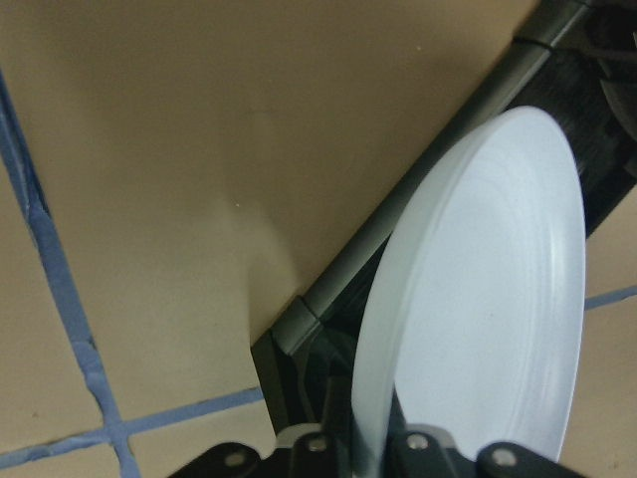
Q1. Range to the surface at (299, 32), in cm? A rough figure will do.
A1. Around 18 cm.

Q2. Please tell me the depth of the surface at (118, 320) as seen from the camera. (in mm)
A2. Around 206 mm.

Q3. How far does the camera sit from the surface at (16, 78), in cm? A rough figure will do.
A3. Around 16 cm.

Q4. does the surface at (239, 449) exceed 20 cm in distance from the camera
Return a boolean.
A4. False

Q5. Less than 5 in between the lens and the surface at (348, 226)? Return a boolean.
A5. False

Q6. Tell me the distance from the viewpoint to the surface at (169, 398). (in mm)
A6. Around 230 mm.

